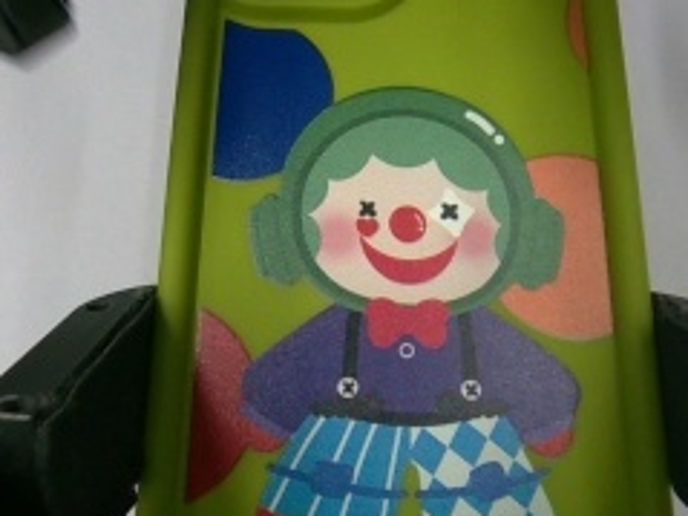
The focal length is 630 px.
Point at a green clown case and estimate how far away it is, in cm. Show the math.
Pixel: (407, 439)
Edges: (162, 276), (643, 276)
Span in pixels = 643 - 162 = 481 px
Physical span ~ 6.5 cm
Distance from the camera = focal length * physical span / span in pixels = 630 * 6.5 / 481 = 8.5 cm
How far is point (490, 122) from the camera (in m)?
0.09
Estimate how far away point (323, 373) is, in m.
0.08
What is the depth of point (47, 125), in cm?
17.9
